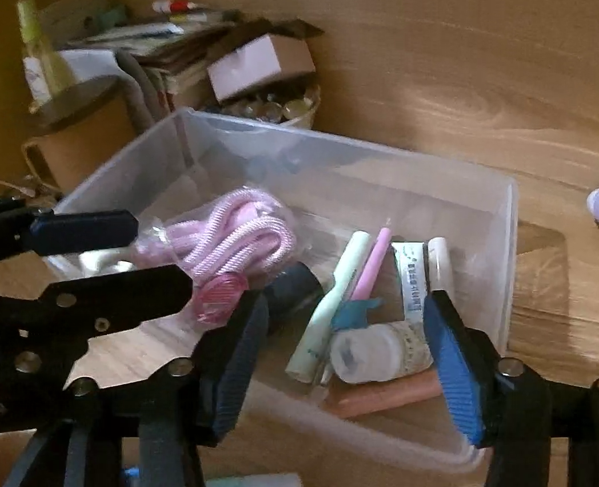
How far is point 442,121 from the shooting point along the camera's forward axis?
0.299m

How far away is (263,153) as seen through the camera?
259 mm

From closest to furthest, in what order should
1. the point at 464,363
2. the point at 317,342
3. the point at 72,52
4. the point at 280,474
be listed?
the point at 464,363, the point at 280,474, the point at 317,342, the point at 72,52

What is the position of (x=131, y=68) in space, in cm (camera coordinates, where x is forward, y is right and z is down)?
(24.7, -14.6, -14.1)

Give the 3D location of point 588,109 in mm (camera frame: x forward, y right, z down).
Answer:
(214, 250, -113)

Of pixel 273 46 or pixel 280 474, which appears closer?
pixel 280 474

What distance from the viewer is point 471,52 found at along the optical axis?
0.241 meters

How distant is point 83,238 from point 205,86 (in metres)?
0.214

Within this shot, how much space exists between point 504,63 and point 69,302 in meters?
0.325

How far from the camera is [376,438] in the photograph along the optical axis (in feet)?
0.335

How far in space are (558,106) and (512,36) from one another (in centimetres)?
7.5

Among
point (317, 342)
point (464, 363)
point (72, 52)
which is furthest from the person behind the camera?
point (72, 52)

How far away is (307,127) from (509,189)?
0.187 metres

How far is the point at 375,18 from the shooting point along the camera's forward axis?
0.258m

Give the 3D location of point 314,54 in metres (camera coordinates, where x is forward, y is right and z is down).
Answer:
(0.309, 0.011, -0.182)

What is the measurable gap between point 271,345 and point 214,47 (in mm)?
232

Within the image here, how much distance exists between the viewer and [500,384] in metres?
0.069

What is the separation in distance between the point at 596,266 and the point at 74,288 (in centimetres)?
32.7

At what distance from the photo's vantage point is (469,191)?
0.639 ft

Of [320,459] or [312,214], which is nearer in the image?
[320,459]

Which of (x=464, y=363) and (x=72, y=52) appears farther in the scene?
(x=72, y=52)

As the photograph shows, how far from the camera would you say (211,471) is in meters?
0.159

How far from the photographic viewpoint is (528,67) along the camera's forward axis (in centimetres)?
22.3
